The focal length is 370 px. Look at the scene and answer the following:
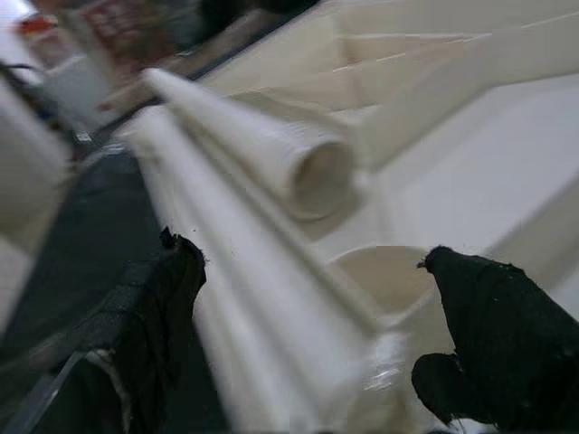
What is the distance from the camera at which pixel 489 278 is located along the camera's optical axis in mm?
77

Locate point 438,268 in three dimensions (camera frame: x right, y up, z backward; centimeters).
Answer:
(3.8, -1.3, -9.7)

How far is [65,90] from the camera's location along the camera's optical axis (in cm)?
89.0

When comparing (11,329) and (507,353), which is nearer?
(507,353)

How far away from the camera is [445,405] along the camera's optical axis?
0.267ft

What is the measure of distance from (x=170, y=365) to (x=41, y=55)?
3.426ft

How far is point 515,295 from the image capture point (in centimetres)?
7.1

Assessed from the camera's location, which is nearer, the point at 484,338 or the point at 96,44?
the point at 484,338

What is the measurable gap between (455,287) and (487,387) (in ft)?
0.072

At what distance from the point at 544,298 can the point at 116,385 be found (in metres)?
0.077

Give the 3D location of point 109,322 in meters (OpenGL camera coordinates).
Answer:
(-0.031, -0.018, -0.063)

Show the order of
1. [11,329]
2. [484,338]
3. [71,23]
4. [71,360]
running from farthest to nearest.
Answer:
[71,23], [11,329], [484,338], [71,360]

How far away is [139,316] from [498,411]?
7.1 centimetres

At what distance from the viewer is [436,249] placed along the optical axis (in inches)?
4.02

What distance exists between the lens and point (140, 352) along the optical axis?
6.6 cm

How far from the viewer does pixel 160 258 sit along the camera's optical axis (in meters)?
0.085

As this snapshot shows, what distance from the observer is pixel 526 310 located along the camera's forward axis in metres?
0.068

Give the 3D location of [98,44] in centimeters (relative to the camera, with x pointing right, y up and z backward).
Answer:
(-46.3, 41.1, -86.8)

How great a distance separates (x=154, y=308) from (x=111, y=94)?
99.6cm

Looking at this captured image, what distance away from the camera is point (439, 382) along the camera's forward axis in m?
0.085

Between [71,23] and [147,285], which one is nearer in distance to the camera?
[147,285]

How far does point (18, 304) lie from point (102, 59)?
766mm

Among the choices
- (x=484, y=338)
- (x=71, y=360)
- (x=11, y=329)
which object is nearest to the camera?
(x=71, y=360)
